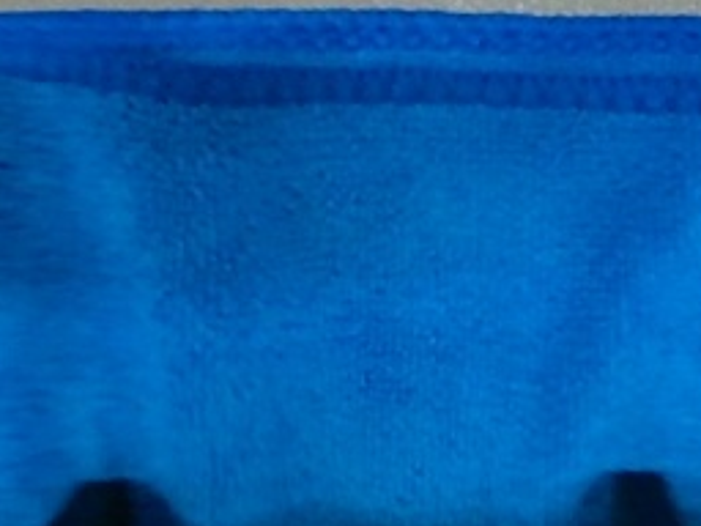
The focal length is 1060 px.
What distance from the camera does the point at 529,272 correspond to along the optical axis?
0.143 m

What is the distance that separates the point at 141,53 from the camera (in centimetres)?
14.1

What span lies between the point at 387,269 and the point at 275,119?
0.025 metres

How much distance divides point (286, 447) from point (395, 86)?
0.052 meters

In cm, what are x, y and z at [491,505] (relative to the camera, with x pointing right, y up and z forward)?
(2.0, -3.3, 15.0)

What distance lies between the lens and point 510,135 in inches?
5.48

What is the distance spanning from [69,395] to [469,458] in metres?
0.055

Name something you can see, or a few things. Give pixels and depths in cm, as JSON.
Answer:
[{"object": "towel", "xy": [436, 291], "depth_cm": 14.4}]

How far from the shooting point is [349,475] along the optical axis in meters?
0.150

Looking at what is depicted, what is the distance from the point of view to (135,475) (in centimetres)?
15.3

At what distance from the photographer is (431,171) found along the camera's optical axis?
141 mm

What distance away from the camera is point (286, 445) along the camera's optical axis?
0.150 m

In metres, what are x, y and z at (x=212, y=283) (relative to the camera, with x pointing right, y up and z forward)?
(-0.018, -0.002, 0.146)

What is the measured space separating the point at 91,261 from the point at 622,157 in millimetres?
73

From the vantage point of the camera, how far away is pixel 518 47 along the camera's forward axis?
0.137 m
